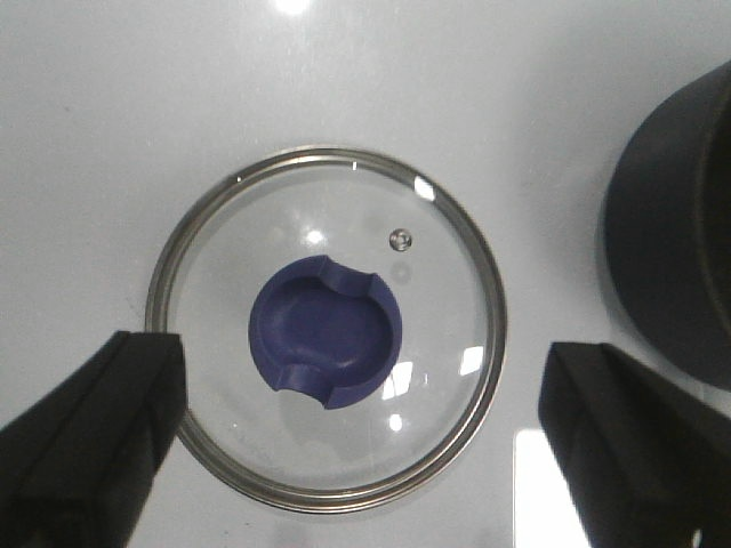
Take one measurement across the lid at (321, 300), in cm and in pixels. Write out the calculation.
Physical size ≈ 17.8 cm
Opposite edges: (276, 155), (385, 502)
Size in the image = sqrt((385 - 276)^2 + (502 - 155)^2) = 364 px
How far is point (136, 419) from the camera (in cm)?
7.9
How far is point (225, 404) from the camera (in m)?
0.275
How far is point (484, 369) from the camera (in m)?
0.279
